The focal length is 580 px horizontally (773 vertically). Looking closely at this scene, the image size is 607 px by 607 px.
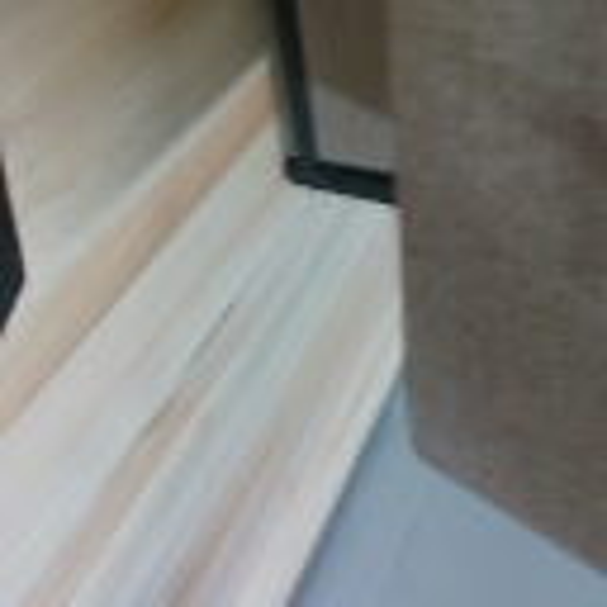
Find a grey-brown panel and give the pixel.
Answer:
(509, 239)

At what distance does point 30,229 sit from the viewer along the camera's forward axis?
0.32 metres
